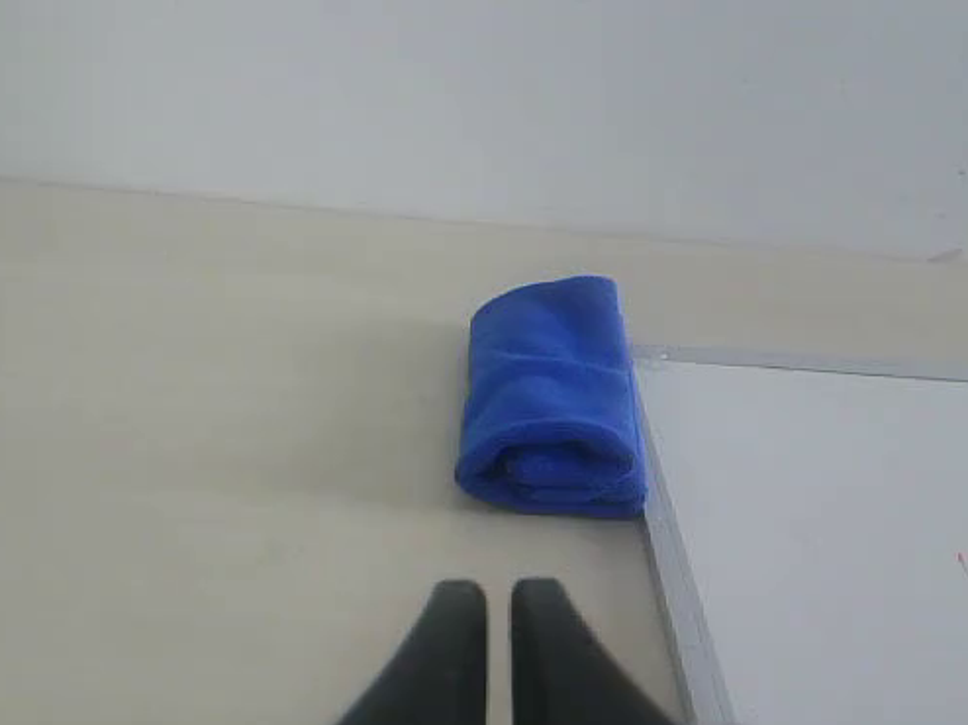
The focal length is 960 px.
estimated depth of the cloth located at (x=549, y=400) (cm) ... 41.6
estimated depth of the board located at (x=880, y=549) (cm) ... 43.1
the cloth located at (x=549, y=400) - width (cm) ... 7.7
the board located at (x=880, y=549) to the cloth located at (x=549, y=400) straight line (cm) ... 16.2
